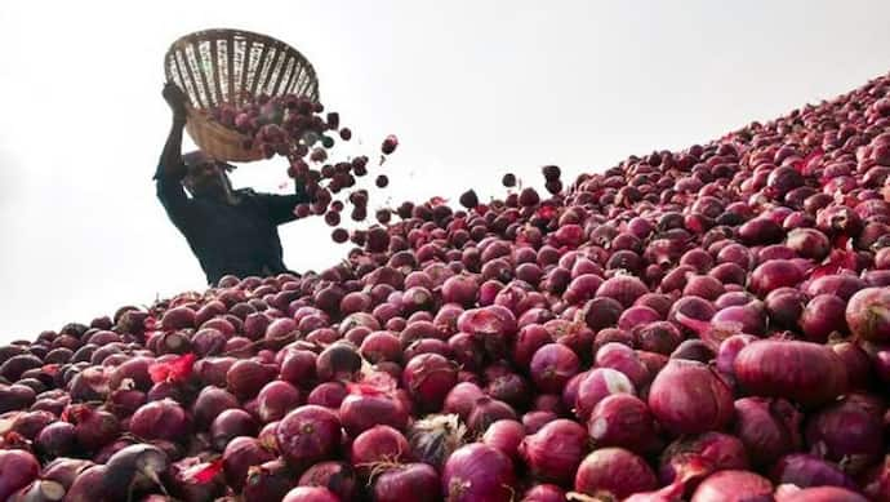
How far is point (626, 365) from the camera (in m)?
0.897
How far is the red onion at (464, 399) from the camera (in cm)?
95.1
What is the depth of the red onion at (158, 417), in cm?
99.1
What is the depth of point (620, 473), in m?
0.762
